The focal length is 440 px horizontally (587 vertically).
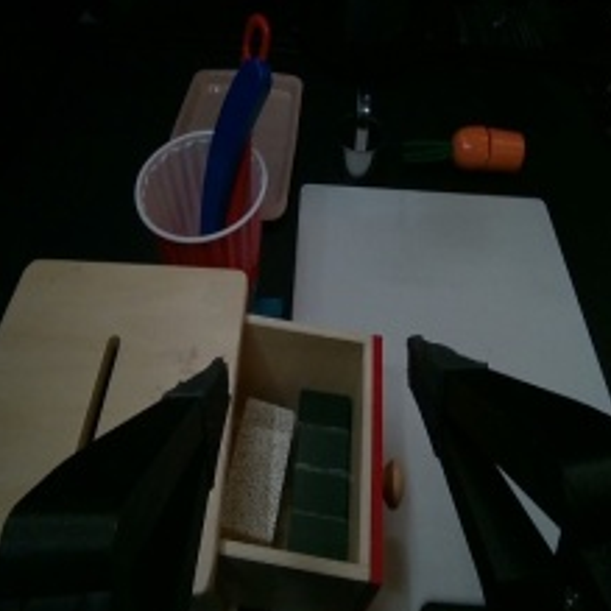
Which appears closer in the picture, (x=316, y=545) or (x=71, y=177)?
(x=316, y=545)

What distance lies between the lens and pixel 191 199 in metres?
0.387

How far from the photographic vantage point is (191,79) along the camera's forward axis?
0.604 meters

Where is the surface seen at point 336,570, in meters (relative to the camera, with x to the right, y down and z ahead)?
(0.015, 0.097, 0.213)

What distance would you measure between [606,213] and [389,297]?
0.271 meters

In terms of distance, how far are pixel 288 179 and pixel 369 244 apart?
0.358ft

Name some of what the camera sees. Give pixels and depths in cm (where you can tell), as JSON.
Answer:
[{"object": "red box", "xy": [378, 442], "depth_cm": 24.8}, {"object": "red cup", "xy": [199, 196]}, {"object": "carrot", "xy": [484, 146], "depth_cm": 48.7}]

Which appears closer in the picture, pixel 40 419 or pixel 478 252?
pixel 40 419

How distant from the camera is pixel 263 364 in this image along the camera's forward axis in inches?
12.04

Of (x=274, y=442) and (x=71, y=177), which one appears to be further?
(x=71, y=177)

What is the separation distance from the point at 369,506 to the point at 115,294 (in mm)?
186

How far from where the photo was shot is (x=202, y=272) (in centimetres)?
29.6

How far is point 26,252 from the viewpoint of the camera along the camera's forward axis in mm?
451

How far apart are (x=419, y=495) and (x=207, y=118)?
0.433m

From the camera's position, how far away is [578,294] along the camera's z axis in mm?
421

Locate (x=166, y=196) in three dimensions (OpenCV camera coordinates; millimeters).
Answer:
(-118, -69, 369)

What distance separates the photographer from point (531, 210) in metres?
0.475

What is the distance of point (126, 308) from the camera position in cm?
27.8
